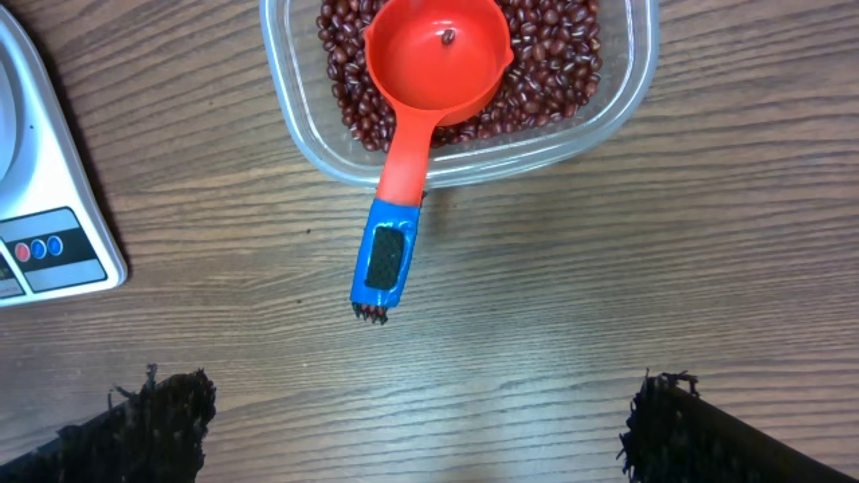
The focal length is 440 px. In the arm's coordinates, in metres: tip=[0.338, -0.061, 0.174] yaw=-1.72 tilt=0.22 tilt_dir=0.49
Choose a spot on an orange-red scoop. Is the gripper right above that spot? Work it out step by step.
Orange-red scoop: pixel (436, 47)
Where the gripper would land: (466, 222)
Offset right in the picture: about -0.013 m
Offset up in the picture: about 0.093 m
Picture right, in the arm's axes = (cos(yaw), sin(yaw)) = (cos(-1.72), sin(-1.72)) = (-0.149, -0.989)
Picture up, in the arm's axes = (-sin(yaw), cos(yaw)) = (0.989, -0.149)
Move = offset right * picture right + offset up * picture up = -0.013 * (-0.149, -0.989) + 0.093 * (0.989, -0.149) = (0.094, -0.001) m
Target = tip + move = (0.338, -0.061) + (0.094, -0.001) = (0.432, -0.062) m
Distance to move = sqrt(0.094^2 + (-0.001)^2) = 0.094 m
Lined up (within 0.02 m)? 0.094 >= 0.02, so no
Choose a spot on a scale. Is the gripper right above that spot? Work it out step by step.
Scale: pixel (47, 201)
Where the gripper would land: (466, 222)
Offset right in the picture: about -0.277 m
Offset up in the picture: about 0.010 m
Picture right, in the arm's axes = (cos(yaw), sin(yaw)) = (cos(-1.72), sin(-1.72)) = (-0.149, -0.989)
Picture up, in the arm's axes = (-sin(yaw), cos(yaw)) = (0.989, -0.149)
Move = offset right * picture right + offset up * picture up = -0.277 * (-0.149, -0.989) + 0.010 * (0.989, -0.149) = (0.051, 0.272) m
Target = tip + move = (0.338, -0.061) + (0.051, 0.272) = (0.389, 0.211) m
Distance to move = sqrt(0.051^2 + 0.272^2) = 0.277 m
Lined up (within 0.02 m)? 0.277 >= 0.02, so no
